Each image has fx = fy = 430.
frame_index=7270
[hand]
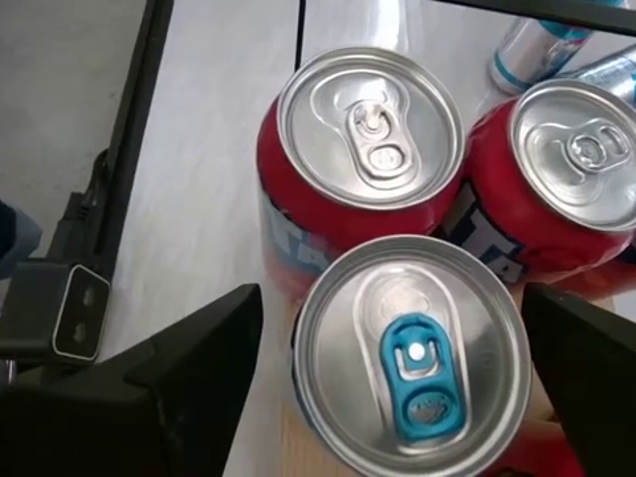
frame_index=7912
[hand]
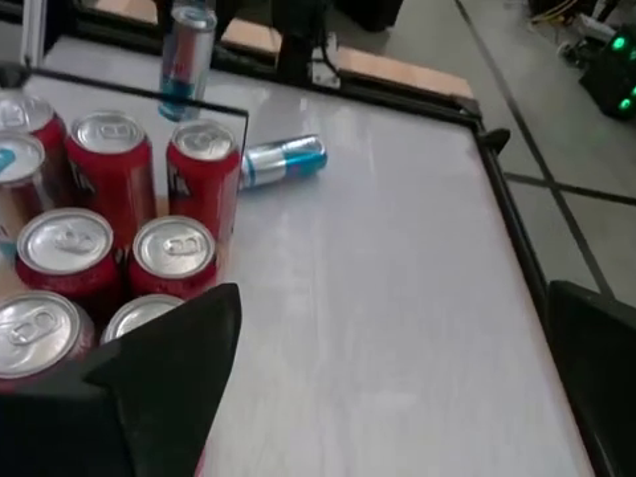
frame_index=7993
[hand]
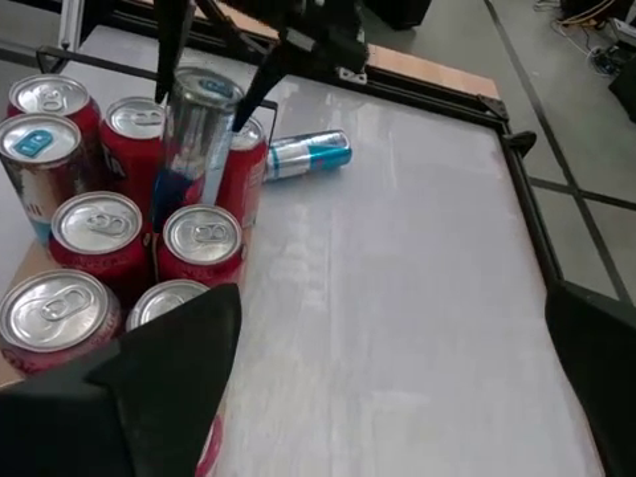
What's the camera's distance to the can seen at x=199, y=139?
32.1cm
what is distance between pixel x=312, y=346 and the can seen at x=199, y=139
25.1cm
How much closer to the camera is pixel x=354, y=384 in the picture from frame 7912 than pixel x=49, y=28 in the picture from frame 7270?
84.2cm
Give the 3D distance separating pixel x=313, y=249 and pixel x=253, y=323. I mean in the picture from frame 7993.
12.6cm
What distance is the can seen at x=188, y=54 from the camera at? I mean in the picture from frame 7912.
48.9cm
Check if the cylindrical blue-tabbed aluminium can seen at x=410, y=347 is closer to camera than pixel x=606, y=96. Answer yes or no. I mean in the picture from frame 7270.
yes
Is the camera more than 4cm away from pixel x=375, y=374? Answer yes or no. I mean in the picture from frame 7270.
yes
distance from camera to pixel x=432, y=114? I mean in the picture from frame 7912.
82.1cm
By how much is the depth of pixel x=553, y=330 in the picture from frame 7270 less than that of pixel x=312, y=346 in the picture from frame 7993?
37.5cm
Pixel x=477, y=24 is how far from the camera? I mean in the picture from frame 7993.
348.5cm
